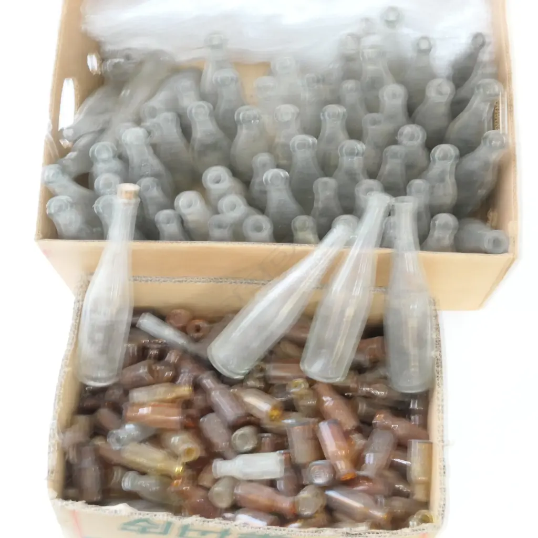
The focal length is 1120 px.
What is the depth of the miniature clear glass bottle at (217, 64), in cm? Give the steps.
Opposite edges: (221, 34), (212, 105)
Actual size ~ 7.7 cm
Size in the image = sqrt((221 - 212)**2 + (105 - 34)**2) = 72 px
Distance = focal length * actual size / size in the image = 1120 * 7.7 / 72 = 119.8 cm
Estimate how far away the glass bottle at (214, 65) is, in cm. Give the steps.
Opposite edges: (220, 34), (212, 105)
Actual size ~ 7.7 cm
Size in the image = sqrt((220 - 212)**2 + (105 - 34)**2) = 71 px
Distance = focal length * actual size / size in the image = 1120 * 7.7 / 71 = 121.5 cm
